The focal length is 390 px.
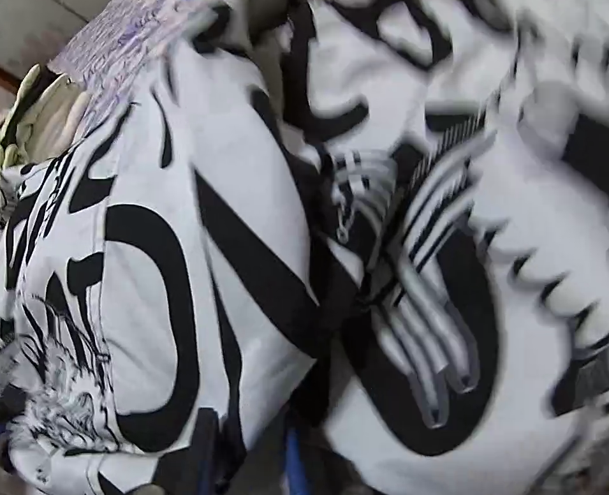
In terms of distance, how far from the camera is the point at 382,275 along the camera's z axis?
0.424 feet

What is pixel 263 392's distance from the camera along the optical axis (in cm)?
10.1

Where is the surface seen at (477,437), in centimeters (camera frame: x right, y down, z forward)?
(5.1, 5.0, 9.3)

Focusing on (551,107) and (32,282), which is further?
(32,282)

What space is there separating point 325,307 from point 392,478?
0.180 ft

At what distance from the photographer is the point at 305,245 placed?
10.8cm

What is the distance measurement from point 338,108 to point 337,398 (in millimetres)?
123

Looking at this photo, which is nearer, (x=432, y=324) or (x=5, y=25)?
(x=432, y=324)

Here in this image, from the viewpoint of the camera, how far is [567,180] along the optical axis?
0.349 feet

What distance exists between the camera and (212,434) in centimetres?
9.4

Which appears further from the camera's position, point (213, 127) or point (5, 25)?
point (5, 25)

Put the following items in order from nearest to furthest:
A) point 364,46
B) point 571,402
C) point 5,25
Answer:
point 571,402 → point 364,46 → point 5,25

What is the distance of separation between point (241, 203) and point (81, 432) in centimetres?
13.1

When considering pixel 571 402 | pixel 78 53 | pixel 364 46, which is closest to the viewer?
pixel 571 402

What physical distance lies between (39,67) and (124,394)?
592 millimetres

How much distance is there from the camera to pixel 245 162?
0.119m

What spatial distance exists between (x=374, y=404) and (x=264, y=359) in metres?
0.038

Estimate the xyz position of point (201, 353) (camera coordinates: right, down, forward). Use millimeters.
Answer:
(-31, 32, 112)

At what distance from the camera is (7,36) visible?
1.540 m

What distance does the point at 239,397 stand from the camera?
3.97 inches

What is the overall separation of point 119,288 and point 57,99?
50.3 cm

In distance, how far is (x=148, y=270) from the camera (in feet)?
0.426

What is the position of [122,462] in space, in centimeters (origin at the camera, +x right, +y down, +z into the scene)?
(-6.8, 8.0, 11.9)
